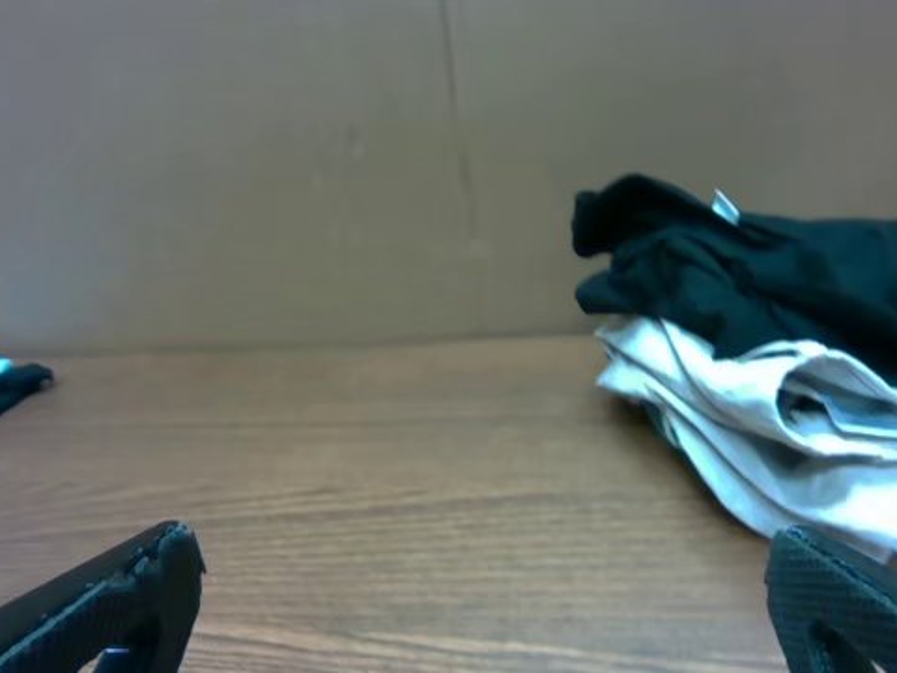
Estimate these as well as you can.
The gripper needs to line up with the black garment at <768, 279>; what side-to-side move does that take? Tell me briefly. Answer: Maybe 0.160m to the right.
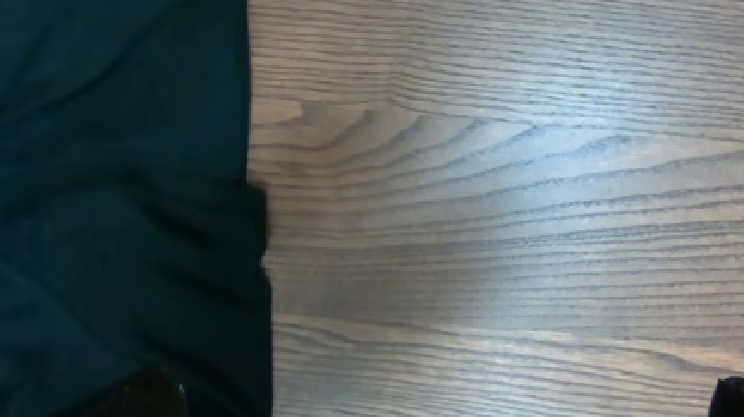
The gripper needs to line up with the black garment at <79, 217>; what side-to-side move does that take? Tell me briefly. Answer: Maybe 0.198m to the left.
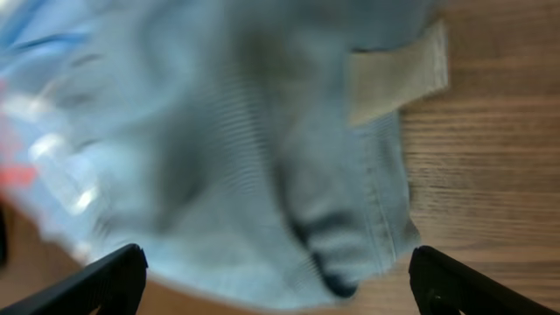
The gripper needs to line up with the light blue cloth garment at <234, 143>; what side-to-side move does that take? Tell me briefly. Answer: Maybe 0.024m to the left.
